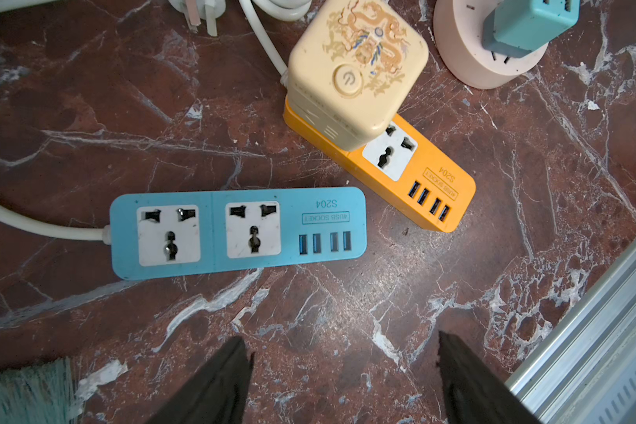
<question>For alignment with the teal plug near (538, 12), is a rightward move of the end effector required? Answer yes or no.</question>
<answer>Yes</answer>
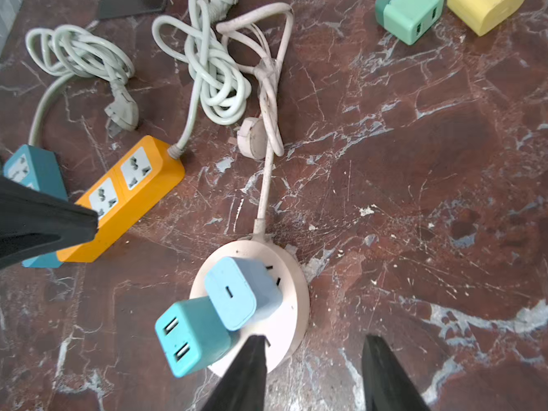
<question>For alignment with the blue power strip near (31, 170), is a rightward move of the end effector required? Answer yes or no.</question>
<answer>No</answer>
